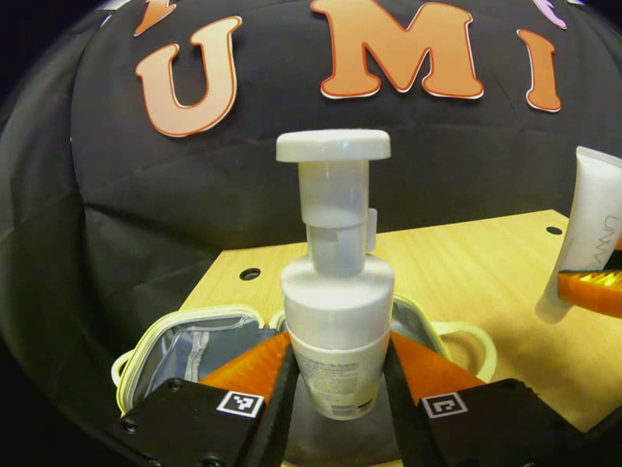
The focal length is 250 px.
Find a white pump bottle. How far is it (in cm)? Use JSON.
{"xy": [338, 282], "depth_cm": 9.1}
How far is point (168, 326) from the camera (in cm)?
32.8
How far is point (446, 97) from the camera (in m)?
0.472
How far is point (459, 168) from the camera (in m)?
0.582
